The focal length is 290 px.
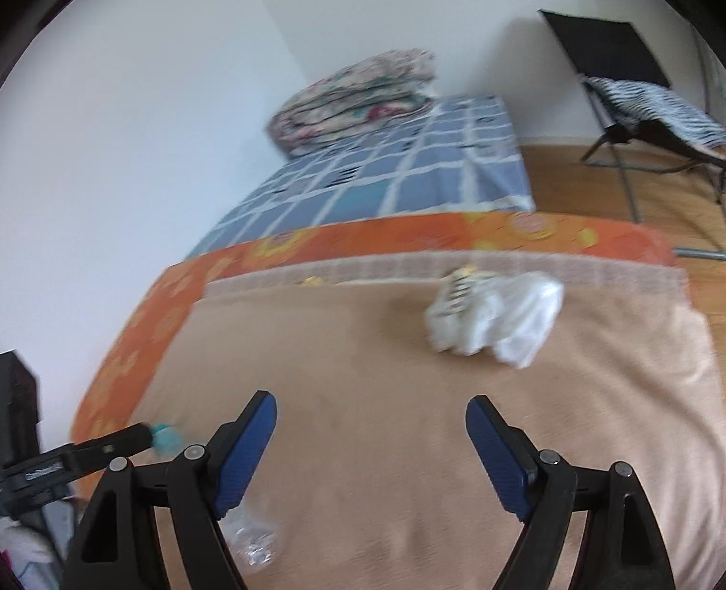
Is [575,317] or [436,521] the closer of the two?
[436,521]

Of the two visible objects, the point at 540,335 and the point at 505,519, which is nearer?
the point at 505,519

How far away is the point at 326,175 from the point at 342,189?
189 millimetres

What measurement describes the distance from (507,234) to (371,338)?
0.208 meters

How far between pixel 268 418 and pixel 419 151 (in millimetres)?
742

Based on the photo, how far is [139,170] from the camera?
2.249 feet

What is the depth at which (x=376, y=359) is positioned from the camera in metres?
0.229

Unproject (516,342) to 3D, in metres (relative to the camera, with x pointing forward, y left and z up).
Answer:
(0.166, -0.099, -0.029)

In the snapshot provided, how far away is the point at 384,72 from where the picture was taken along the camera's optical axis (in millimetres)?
845

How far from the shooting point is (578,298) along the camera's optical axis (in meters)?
0.188

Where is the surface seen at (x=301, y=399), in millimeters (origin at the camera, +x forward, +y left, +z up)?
(226, 51, -86)

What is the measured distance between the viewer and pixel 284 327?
0.973 feet

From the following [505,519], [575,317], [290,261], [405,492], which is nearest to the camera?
[505,519]

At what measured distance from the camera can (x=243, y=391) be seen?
0.836 ft

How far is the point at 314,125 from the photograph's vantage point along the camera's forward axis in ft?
3.650

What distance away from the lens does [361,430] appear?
7.47 inches

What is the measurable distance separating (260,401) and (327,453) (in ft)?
0.367

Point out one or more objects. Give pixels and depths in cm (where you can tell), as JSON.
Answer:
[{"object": "wooden floor", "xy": [601, 185], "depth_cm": 78.6}, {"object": "orange flowered sheet", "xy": [365, 237], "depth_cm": 40.1}, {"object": "teal cap", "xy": [166, 436]}, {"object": "blue checked cover", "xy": [411, 172], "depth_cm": 57.9}, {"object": "folded quilt", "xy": [355, 100], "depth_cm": 99.9}, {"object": "black folding chair", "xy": [615, 52]}]
